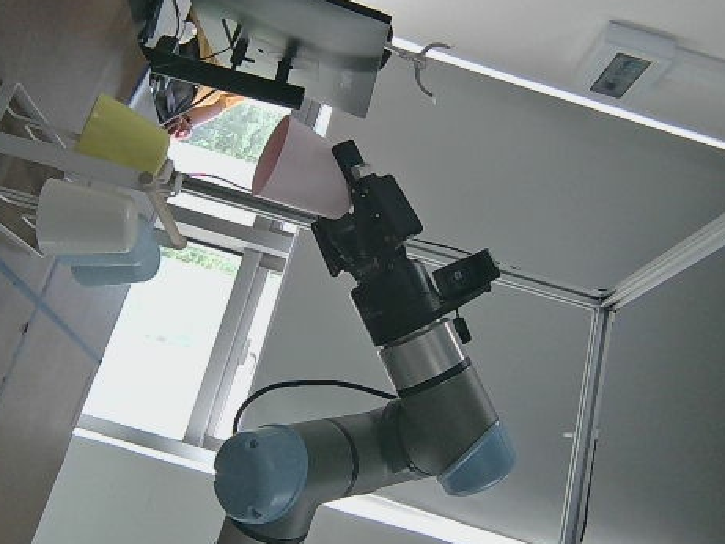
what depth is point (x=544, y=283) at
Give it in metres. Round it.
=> Roughly 1.47 metres
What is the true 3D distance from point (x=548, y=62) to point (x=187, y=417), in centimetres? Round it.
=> Roughly 192 centimetres
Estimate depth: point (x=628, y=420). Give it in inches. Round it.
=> Roughly 106 inches
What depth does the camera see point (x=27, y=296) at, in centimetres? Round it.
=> Roughly 91 centimetres
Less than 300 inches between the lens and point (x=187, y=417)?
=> Yes
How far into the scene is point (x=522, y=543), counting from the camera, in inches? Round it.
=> Roughly 98 inches
